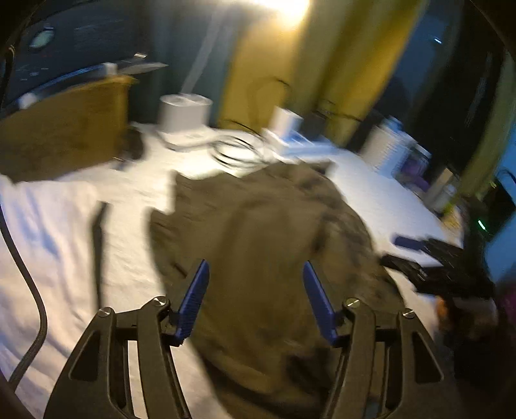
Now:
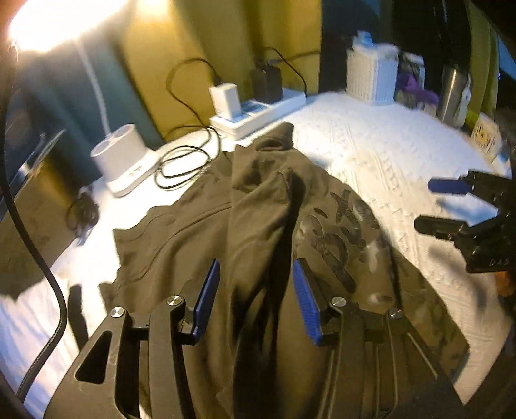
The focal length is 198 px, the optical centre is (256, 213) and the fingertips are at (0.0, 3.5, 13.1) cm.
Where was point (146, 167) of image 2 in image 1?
[203, 138]
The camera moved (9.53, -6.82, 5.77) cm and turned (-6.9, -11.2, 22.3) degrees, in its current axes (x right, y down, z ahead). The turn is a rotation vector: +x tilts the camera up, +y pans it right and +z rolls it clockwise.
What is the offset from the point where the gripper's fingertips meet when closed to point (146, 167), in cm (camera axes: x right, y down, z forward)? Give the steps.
In image 1: (203, 138)
Lens distortion: too large to triangulate
Depth ≈ 27.7 cm
Right of the camera ≈ -17.6 cm
Down from the camera ≈ -7.3 cm
Offset = (right, down, depth) - fingertips = (-17.6, -7.3, 27.7) - (0.0, 3.5, 13.1) = (-17.6, -10.8, 14.6) cm
Between the fingers? no
